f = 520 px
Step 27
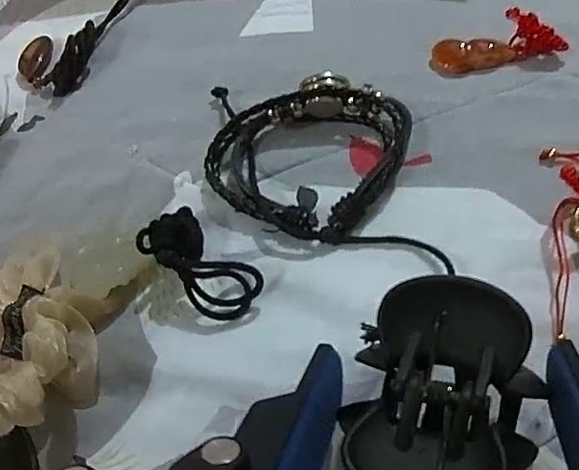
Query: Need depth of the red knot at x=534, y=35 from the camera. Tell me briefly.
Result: Around 18.4cm.
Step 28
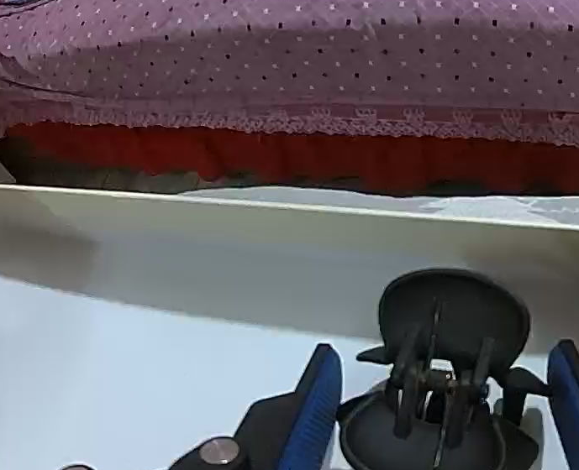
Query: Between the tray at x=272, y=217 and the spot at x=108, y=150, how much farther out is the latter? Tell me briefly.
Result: Approximately 97.0cm.
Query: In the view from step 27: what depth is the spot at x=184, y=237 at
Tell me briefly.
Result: The spot at x=184, y=237 sits about 16.3cm away.
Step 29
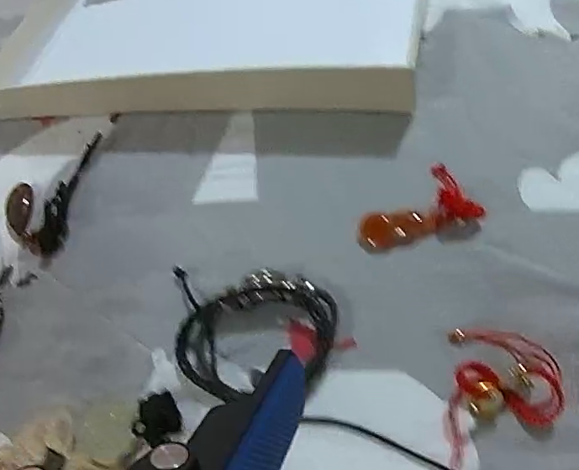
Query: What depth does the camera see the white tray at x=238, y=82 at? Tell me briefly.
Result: Approximately 27.1cm.
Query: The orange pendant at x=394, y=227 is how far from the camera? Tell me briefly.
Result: Roughly 23.1cm.
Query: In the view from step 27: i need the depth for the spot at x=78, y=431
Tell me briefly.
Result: About 15.3cm.
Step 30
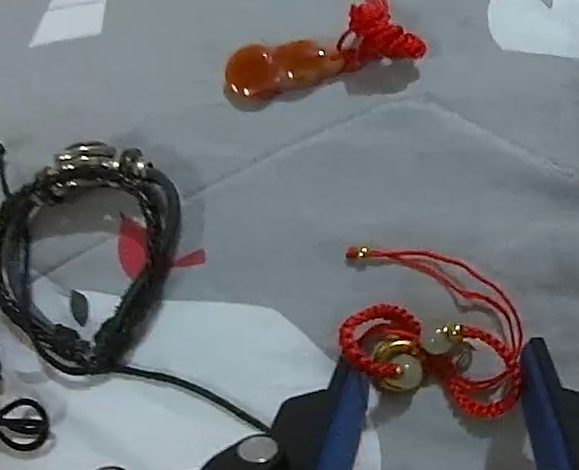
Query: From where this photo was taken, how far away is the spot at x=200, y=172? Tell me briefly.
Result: 14.6cm, roughly.
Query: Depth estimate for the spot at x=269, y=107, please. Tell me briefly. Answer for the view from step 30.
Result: It's about 14.5cm away.
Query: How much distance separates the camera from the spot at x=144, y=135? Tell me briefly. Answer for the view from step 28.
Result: 102.5cm from the camera.
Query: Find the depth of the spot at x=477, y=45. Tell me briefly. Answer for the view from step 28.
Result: Its depth is about 64.4cm.
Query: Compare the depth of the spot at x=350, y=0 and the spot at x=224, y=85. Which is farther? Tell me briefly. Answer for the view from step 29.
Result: The spot at x=350, y=0 is further away.
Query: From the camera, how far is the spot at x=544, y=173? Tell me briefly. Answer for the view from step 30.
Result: Its depth is about 12.5cm.
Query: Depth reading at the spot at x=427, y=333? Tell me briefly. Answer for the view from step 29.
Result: The camera is 20.7cm from the spot at x=427, y=333.
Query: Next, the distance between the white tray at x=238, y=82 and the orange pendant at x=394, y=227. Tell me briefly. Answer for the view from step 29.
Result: I'd say 11.6cm.
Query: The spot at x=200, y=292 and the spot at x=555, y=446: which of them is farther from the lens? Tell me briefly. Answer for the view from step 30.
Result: The spot at x=200, y=292 is further.
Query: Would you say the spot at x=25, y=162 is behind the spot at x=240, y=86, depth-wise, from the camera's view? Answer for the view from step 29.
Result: yep
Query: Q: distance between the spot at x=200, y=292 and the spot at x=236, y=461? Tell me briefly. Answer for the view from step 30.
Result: Around 6.5cm, point to point.
